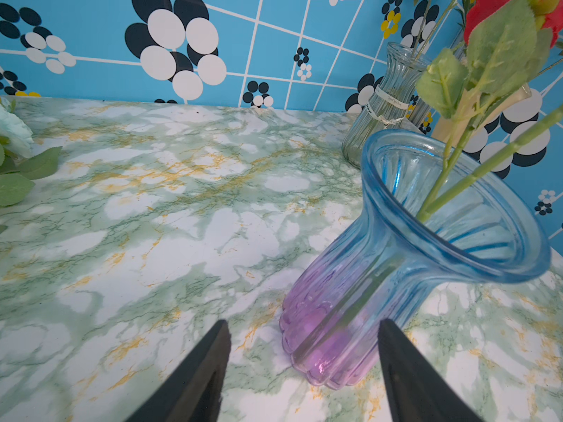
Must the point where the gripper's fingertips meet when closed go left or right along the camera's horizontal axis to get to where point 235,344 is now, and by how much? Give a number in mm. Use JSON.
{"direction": "left", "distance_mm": 54}

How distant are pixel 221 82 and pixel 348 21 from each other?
31.3 cm

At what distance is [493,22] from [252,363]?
1.068ft

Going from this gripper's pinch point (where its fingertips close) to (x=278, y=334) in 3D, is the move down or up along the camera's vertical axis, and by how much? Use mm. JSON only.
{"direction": "down", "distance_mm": 81}

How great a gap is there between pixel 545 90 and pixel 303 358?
78.2 cm

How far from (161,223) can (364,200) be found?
27.9cm

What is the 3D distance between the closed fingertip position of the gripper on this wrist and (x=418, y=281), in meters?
0.076

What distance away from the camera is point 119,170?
0.358 metres

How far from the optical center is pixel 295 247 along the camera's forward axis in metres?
0.343

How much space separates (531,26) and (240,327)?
32.8 centimetres

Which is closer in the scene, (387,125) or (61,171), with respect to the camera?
(61,171)

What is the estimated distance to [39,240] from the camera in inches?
10.87

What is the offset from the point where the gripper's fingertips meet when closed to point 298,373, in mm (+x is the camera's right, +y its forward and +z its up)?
(11, 150, -110)

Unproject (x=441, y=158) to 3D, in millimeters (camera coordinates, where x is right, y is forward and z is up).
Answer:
(113, 157, 35)

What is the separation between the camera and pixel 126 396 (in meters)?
0.215

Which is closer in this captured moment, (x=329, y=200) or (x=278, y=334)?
(x=278, y=334)

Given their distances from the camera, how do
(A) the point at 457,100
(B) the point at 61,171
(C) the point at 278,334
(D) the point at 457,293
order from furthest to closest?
(D) the point at 457,293, (B) the point at 61,171, (C) the point at 278,334, (A) the point at 457,100

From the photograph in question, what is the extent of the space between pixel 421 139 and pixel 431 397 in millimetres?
141

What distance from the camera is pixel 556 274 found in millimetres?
441

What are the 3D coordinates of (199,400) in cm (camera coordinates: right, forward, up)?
(-2.1, 6.6, -4.6)

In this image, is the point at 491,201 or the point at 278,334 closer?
the point at 491,201

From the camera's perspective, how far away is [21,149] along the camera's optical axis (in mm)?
309

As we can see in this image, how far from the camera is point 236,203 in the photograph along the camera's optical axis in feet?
1.211

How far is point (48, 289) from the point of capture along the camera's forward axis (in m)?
0.251

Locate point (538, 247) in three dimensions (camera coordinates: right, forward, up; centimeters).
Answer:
(12.6, 10.6, -1.7)

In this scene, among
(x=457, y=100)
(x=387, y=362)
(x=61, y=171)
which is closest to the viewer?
(x=387, y=362)

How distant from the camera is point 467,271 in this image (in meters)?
0.096
